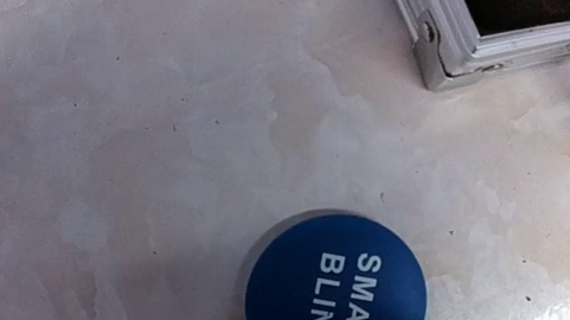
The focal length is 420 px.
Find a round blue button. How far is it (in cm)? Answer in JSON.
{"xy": [335, 301], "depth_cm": 10.8}
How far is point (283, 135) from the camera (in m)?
0.11
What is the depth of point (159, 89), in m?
0.11
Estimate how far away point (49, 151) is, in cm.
11.0
